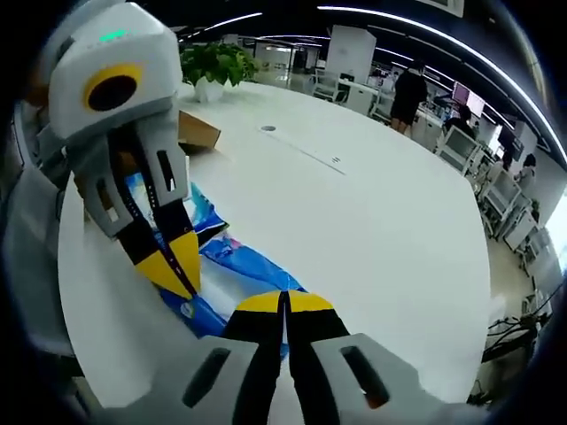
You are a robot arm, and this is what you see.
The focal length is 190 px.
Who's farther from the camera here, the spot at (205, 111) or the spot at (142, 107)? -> The spot at (205, 111).
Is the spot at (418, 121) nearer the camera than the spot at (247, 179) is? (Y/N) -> N.
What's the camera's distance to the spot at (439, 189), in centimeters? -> 39.8 cm.
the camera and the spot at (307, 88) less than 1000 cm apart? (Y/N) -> Y.
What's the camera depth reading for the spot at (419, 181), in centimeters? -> 40.2 cm.
